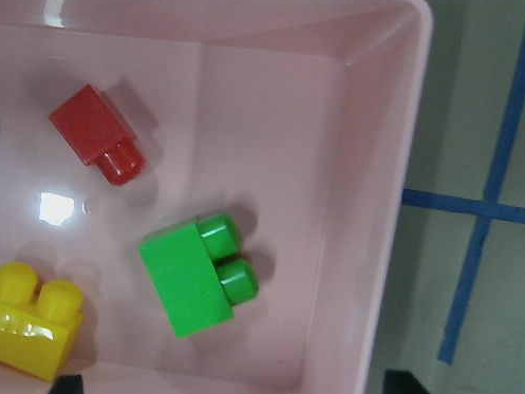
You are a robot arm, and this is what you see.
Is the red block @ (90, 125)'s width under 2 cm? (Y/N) N
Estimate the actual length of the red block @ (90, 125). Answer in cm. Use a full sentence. The longest visible dimension of the red block @ (90, 125) is 5.9 cm.
